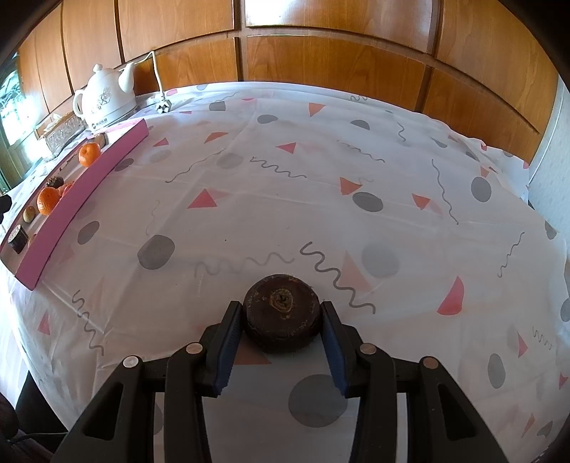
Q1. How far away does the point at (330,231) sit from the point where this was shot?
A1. roughly 164 millimetres

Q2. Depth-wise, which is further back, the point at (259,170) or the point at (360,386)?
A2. the point at (259,170)

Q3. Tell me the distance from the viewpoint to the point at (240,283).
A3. roughly 136 millimetres

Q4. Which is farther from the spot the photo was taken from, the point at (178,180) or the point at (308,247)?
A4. the point at (178,180)

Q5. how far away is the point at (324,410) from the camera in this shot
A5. roughly 88 millimetres

